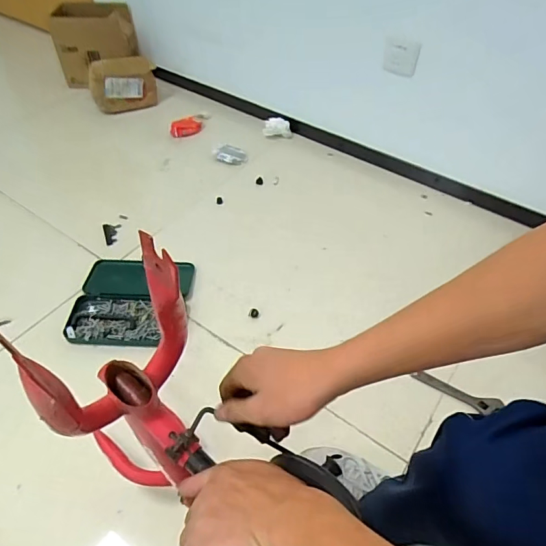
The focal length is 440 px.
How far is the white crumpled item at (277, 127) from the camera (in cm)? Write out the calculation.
Endpoints: (262, 131), (291, 131)
True size ≈ 9.5 cm
Apparent size = 291 - 262 = 29 px
Depth = focal length × true size / apparent size = 440 × 9.5 / 29 = 144.1 cm
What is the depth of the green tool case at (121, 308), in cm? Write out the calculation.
Endpoints: (65, 338), (193, 265)
True size ≈ 34.0 cm
Apparent size = √((193 - 65)² + (338 - 265)²) = 147 px
Depth = focal length × true size / apparent size = 440 × 34.0 / 147 = 101.8 cm
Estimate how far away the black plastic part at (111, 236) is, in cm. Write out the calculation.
Endpoints: (109, 224), (109, 246)
True size ≈ 5.8 cm
Apparent size = 246 - 224 = 22 px
Depth = focal length × true size / apparent size = 440 × 5.8 / 22 = 116.0 cm
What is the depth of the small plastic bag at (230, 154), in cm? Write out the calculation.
Endpoints: (214, 151), (247, 160)
True size ≈ 10.8 cm
Apparent size = √((247 - 214)² + (160 - 151)²) = 34 px
Depth = focal length × true size / apparent size = 440 × 10.8 / 34 = 139.8 cm
